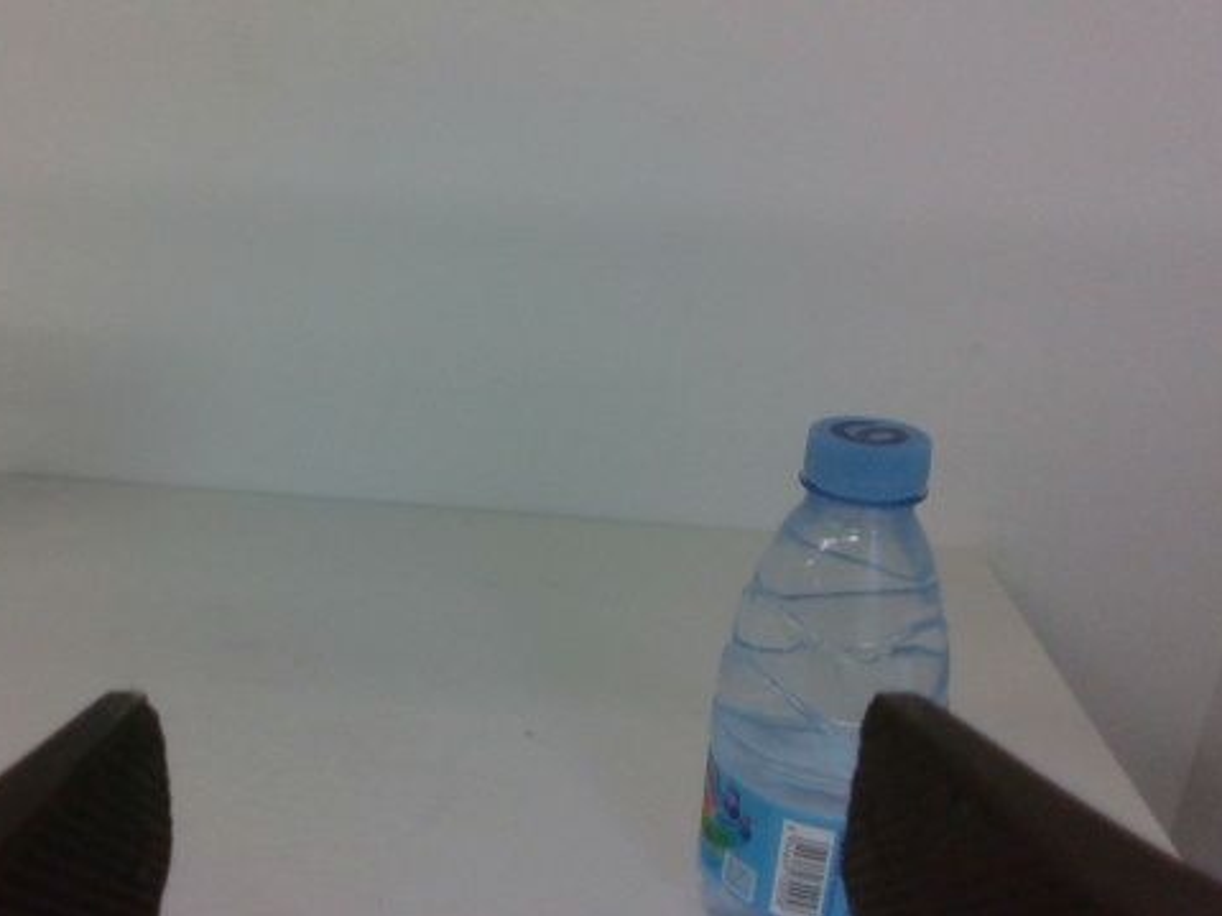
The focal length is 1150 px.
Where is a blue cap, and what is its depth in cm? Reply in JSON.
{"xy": [868, 460], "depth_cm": 30.2}
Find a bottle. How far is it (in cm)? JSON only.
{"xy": [840, 639], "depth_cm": 31.1}
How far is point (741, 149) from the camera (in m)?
0.580
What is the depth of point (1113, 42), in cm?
54.2
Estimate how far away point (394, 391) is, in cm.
65.3
